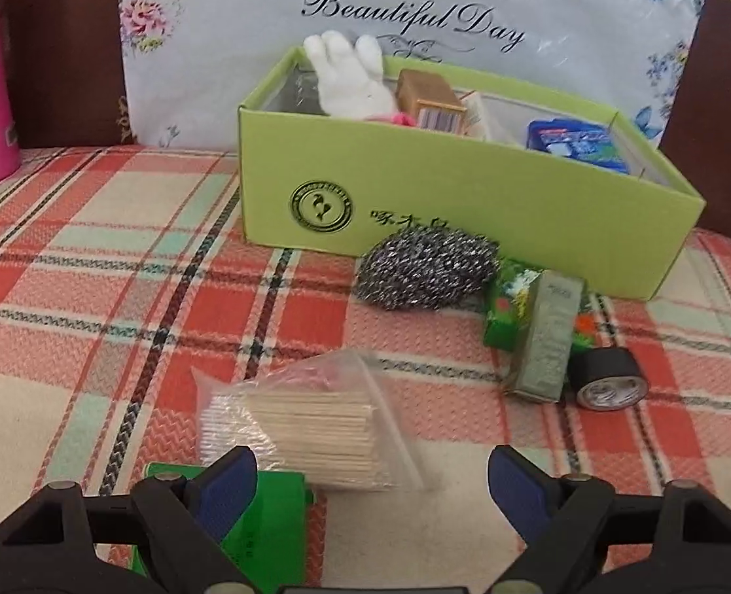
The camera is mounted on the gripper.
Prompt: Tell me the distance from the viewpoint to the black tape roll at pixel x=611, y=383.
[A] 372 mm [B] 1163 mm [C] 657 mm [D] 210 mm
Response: D

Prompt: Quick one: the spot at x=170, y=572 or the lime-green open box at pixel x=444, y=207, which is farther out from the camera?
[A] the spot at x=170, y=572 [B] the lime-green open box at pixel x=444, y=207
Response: B

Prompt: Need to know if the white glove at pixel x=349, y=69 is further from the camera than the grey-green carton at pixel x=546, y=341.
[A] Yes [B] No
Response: A

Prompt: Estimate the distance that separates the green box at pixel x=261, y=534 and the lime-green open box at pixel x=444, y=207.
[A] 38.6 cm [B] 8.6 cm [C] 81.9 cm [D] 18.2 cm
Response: D

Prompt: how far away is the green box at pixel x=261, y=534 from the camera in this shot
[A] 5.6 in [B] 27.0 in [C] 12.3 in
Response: A

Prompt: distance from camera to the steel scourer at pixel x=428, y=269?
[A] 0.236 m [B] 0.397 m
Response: A

